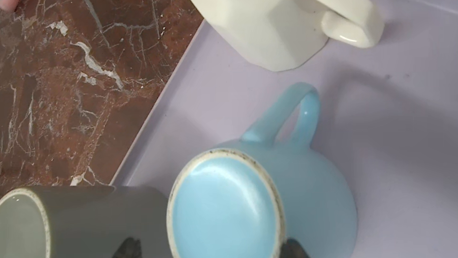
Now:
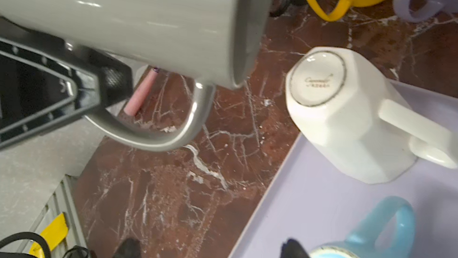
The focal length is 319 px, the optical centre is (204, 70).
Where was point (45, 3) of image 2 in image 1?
moved
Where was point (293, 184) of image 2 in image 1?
[195, 77]
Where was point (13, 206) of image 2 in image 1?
out of view
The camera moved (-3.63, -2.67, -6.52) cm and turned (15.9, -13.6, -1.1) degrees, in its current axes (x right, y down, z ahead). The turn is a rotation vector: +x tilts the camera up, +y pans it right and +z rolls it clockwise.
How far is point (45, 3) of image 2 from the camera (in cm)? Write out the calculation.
Match in image 1: it moved, so can't triangulate
Depth ≈ 12.1 cm
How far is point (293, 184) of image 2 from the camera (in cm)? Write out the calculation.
Match in image 1: (195, 77)
Lens distortion: small, but non-square pixels can throw off triangulation
Depth ≈ 34.0 cm
